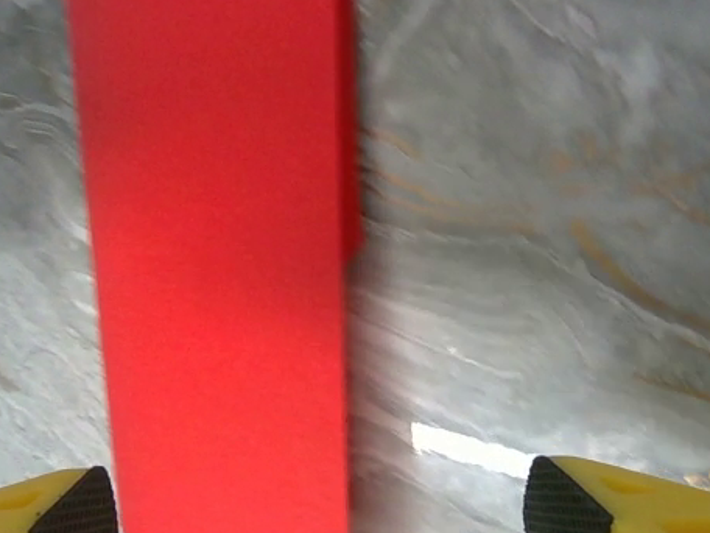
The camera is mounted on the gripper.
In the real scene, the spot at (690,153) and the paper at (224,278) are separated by 103 millimetres, point to point.
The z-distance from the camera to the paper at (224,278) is 152 millimetres.
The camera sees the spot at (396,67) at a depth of 127 millimetres.
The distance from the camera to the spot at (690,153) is 103 millimetres.
